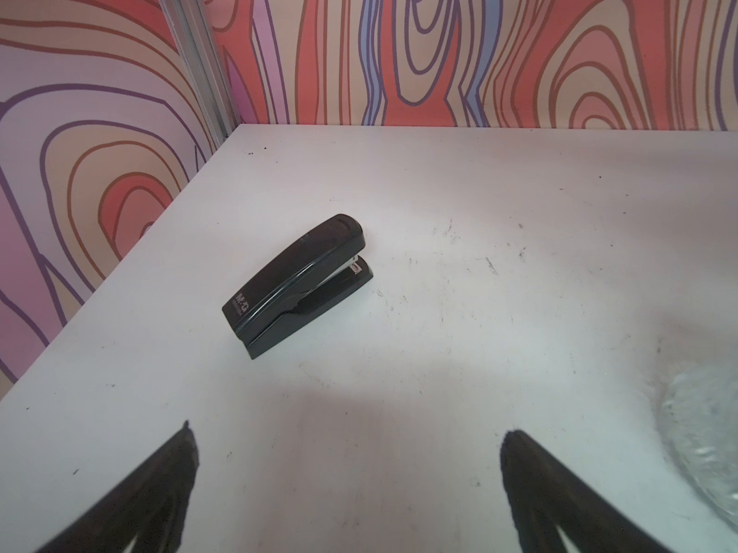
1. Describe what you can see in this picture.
A black stapler lies on a scuffed white surface in front of colourful swirl-patterned panels, with part of a clear, transparent object at the right edge and two dark gripper fingers at the bottom.
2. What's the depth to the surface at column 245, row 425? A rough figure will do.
7 inches
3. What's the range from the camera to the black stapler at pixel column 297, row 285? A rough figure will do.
7 inches
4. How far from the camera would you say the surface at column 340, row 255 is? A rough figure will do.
8 inches
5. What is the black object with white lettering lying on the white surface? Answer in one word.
Stapler
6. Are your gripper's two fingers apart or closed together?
My gripper's two fingers are apart.
